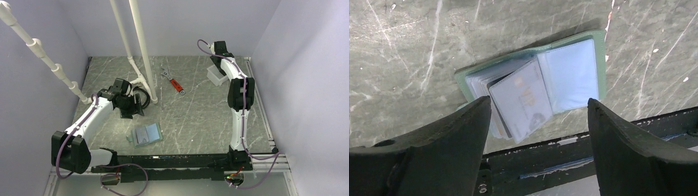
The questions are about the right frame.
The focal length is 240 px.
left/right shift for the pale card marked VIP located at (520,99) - 2.4 cm left.
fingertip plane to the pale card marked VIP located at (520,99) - 5.4 cm.
